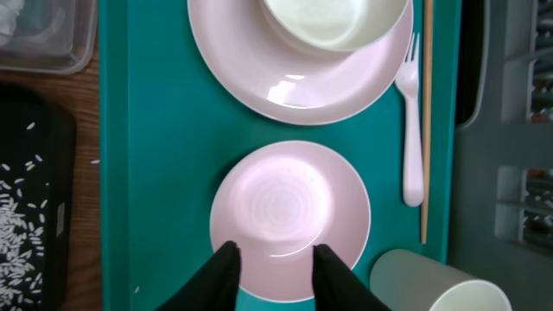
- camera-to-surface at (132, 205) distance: 22.7 cm.
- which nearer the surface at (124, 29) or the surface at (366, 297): The surface at (366, 297).
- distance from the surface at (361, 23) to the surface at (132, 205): 24.8 cm.
